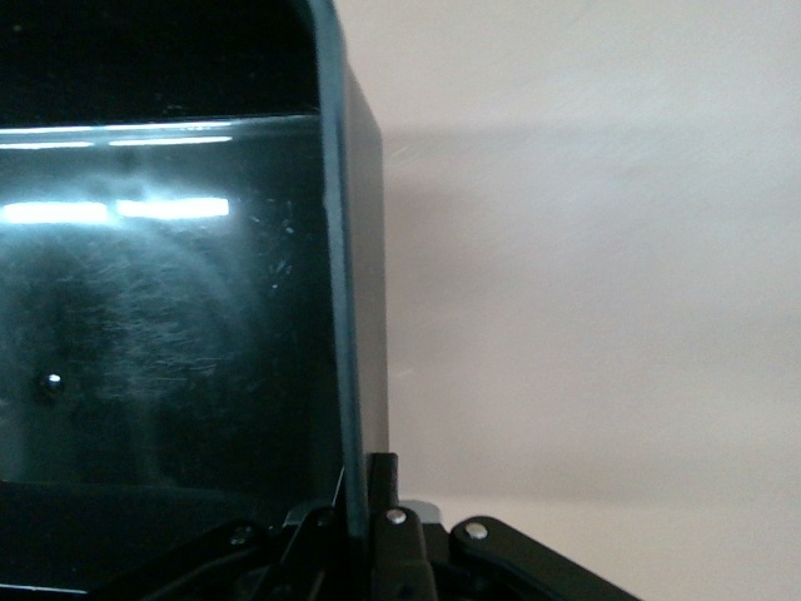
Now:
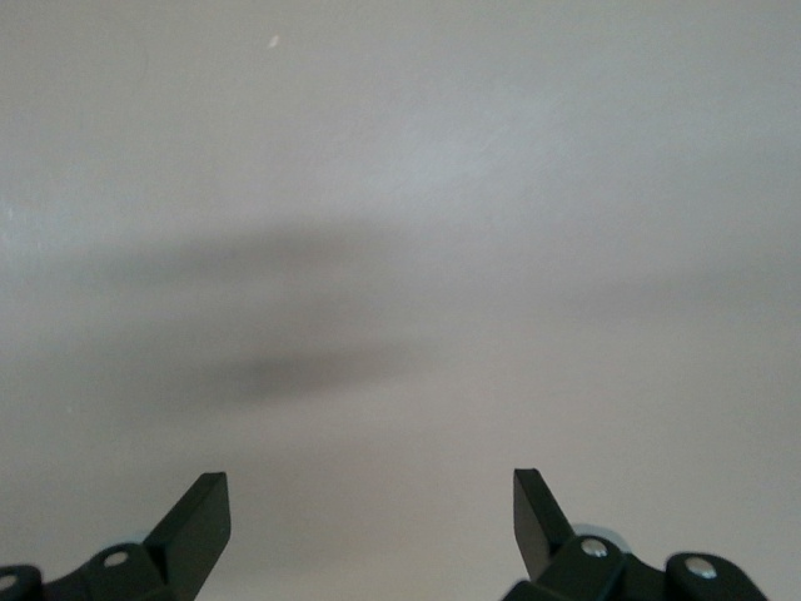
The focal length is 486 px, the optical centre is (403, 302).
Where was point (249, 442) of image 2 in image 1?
[585, 445]
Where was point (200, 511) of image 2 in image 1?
on the gripper
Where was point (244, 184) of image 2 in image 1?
[671, 154]
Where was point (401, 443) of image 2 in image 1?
[759, 478]
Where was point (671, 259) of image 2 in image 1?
out of view
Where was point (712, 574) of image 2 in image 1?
on the gripper
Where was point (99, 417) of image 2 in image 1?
[429, 390]
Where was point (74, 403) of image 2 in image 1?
[407, 371]
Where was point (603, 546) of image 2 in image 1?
on the gripper
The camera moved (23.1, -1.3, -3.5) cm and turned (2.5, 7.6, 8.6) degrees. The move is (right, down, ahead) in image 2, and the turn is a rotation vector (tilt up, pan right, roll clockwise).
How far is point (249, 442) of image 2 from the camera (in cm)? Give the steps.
Same point in image 1: (585, 445)
Lens distortion: small
With the camera's turn undone = (585, 445) rotated by (-2.5, -7.6, -8.6) degrees = (537, 438)
Disparity in x = 537 - 249 = 288 px
Pixels from centre = 537 - 403 = 134 px
Depth = (focal length * move right - pixels from centre * move ahead) / disparity = (486 * 23.1 - 134 * (-3.5)) / 288 = (11226.6 - (-469)) / 288 = 11695.6 / 288 = 40.6 cm
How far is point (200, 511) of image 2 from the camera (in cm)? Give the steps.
Same point in image 1: it moves with the camera, so can't triangulate
Depth: about 12.9 cm
